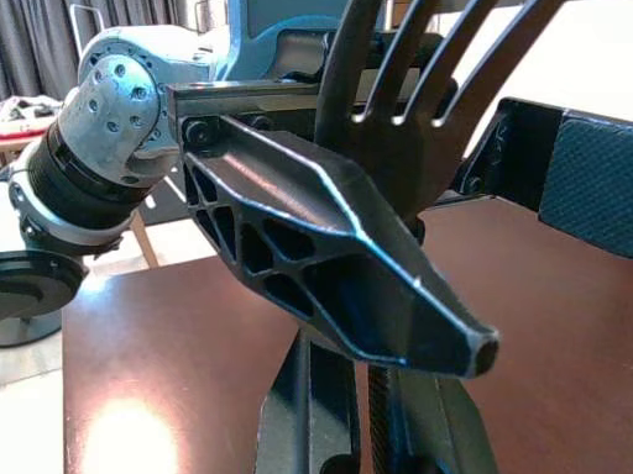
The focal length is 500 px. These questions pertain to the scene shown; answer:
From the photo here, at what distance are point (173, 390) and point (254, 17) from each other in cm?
37.3

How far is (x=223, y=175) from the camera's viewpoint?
0.080m

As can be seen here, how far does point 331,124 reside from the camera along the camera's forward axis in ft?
0.251

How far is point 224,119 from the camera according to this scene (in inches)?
3.63

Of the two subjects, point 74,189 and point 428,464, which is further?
point 74,189

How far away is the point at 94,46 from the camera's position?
0.217 meters

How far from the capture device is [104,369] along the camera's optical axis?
18.43 inches

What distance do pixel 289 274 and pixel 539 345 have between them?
0.477 metres

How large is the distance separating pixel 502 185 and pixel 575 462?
311 mm

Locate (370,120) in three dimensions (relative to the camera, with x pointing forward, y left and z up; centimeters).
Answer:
(7.6, -0.8, 1.7)

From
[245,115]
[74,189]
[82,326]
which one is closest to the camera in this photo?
[245,115]

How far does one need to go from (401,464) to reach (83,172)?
0.734ft

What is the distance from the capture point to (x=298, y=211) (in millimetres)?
67

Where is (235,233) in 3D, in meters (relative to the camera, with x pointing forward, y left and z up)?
(0.077, 0.013, 0.000)

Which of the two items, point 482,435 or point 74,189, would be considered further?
point 74,189

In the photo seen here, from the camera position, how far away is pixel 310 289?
0.232 ft

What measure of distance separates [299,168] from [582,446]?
0.391 metres

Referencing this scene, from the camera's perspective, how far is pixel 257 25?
136mm

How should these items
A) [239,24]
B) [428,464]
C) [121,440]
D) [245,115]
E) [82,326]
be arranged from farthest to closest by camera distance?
[82,326] → [121,440] → [239,24] → [245,115] → [428,464]

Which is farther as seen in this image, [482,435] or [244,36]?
[244,36]

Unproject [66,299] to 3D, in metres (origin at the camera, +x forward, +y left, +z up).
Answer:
(0.290, 0.147, -0.037)

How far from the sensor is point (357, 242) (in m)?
0.065
